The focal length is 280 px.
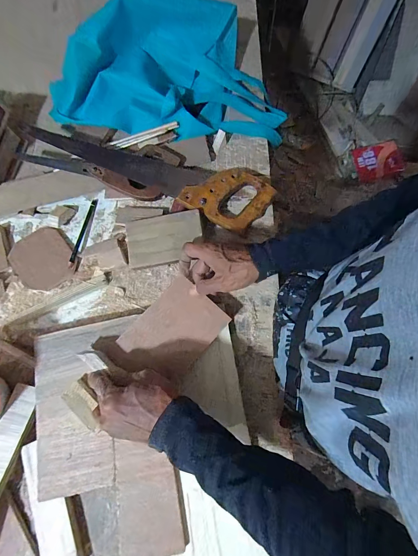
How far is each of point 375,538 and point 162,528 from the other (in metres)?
0.256

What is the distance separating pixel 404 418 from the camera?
6.91 inches

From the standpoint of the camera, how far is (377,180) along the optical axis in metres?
1.320

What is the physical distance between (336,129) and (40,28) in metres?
1.376

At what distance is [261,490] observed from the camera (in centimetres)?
28.0

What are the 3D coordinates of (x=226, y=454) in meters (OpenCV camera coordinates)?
(0.019, 0.183, 0.294)

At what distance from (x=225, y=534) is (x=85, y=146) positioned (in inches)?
24.34

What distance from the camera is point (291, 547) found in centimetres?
26.3

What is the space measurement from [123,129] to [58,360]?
430 mm

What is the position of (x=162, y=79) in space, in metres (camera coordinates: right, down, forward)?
(-0.093, -0.403, 0.553)

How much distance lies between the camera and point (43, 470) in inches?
15.08

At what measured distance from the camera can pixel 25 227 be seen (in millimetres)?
514

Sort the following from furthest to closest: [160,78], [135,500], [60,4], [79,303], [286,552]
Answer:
[60,4] > [160,78] > [79,303] > [135,500] > [286,552]

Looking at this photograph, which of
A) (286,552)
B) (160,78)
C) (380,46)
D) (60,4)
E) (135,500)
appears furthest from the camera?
(380,46)

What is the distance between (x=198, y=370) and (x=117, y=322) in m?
0.142

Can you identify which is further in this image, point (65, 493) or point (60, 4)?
point (60, 4)

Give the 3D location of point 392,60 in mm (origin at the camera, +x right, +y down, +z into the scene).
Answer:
(906, -1078, 1309)

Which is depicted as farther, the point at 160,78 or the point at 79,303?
the point at 160,78

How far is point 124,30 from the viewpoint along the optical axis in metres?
0.508

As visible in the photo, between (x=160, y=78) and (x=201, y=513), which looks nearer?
(x=201, y=513)

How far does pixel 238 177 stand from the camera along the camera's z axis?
481 millimetres

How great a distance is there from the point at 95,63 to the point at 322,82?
1.375 m

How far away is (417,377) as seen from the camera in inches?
6.64
